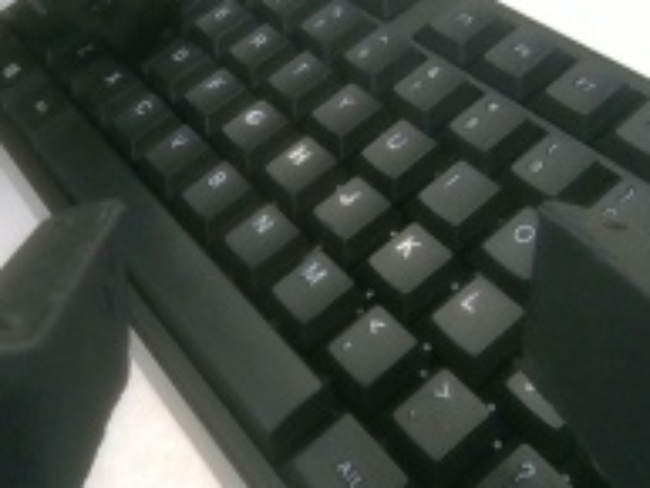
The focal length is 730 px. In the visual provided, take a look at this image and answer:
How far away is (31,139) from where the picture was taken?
20.4 cm

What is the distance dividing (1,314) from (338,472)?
0.083 meters

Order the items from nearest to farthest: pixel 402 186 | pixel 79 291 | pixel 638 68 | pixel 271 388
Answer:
pixel 79 291, pixel 271 388, pixel 402 186, pixel 638 68

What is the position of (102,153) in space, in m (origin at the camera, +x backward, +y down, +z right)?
(-0.194, -0.025, -0.061)

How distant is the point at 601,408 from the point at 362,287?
0.262ft

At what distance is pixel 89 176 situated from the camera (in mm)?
191

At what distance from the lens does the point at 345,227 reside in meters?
0.165

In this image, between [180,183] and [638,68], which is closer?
[180,183]

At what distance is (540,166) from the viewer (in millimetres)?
164

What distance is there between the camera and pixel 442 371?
14.3 cm

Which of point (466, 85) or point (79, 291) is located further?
point (466, 85)

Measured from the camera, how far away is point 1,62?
224 mm

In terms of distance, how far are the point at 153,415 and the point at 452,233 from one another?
8.0 centimetres

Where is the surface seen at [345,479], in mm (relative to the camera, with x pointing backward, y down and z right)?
(-136, 43, 3)

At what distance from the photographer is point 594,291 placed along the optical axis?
0.087 meters

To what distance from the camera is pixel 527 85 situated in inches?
7.05

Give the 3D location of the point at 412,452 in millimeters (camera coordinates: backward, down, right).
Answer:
(-138, 38, 16)

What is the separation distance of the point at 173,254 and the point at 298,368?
0.145 ft

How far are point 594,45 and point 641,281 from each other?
15.2 centimetres

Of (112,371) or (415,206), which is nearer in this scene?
(112,371)

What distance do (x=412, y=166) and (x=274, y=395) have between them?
6.1 centimetres

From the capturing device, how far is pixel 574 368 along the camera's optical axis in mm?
92

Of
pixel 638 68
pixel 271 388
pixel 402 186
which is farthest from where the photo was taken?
pixel 638 68
